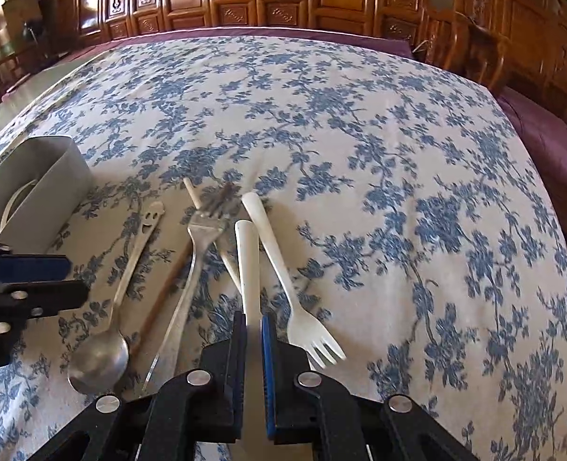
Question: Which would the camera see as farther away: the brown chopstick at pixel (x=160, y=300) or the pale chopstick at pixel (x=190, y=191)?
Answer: Looks like the pale chopstick.

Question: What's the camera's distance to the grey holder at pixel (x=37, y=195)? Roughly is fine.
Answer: Estimated at 18 cm.

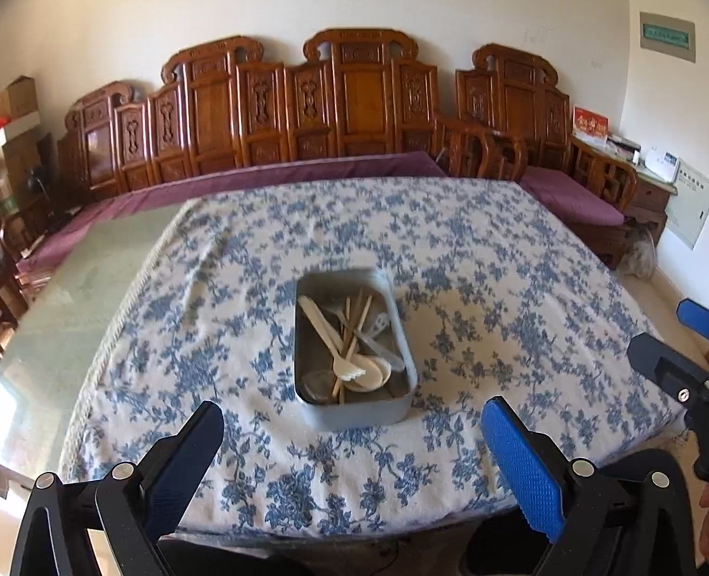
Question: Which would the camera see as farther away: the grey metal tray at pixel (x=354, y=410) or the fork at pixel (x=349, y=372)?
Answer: Looks like the fork.

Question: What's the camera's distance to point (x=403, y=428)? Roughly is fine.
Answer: Estimated at 32 cm.

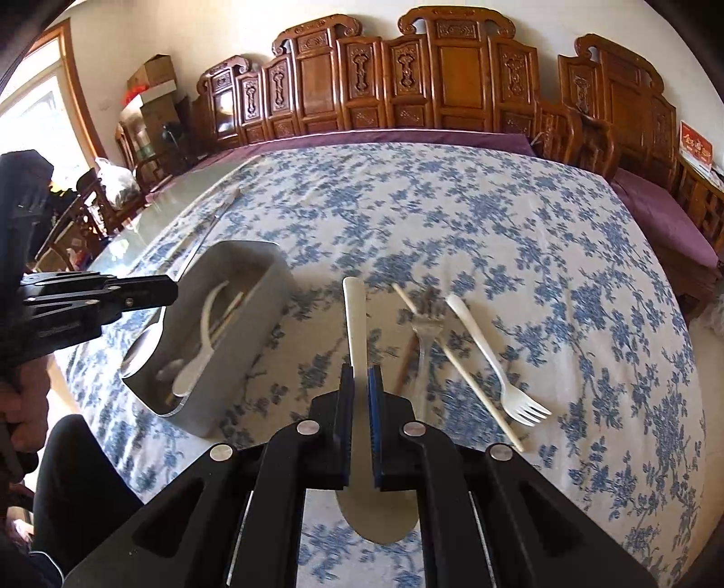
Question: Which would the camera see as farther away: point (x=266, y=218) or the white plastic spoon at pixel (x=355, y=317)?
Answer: Looks like point (x=266, y=218).

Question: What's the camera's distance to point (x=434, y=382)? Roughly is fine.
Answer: Estimated at 22 cm.

